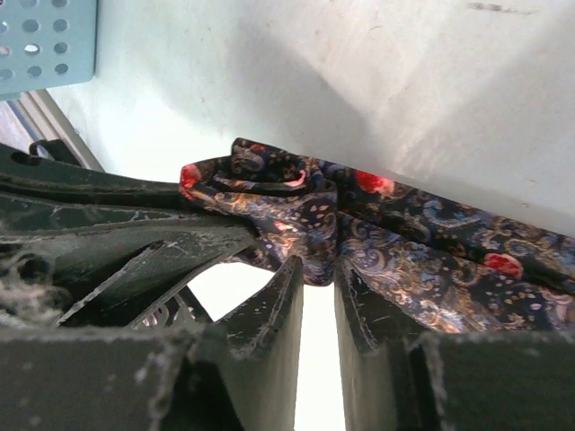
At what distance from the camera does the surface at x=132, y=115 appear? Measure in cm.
26.7 cm
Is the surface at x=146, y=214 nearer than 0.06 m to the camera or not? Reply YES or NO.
NO
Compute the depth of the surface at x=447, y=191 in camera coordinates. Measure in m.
0.134 m
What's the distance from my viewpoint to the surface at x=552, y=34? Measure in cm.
9.8 cm
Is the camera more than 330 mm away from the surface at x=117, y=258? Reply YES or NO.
NO
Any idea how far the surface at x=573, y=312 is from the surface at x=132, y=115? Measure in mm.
265 mm
